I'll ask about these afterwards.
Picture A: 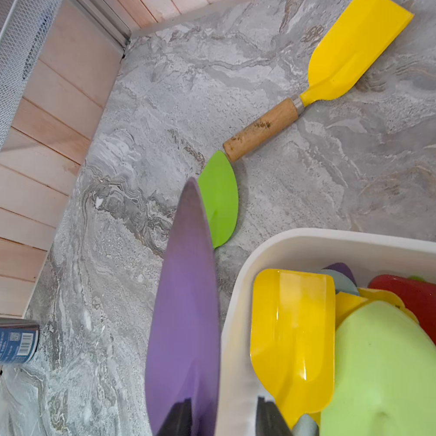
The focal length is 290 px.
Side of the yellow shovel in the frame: right.
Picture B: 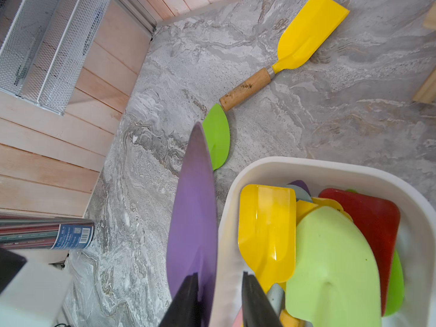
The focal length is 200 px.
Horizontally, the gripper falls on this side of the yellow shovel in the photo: left
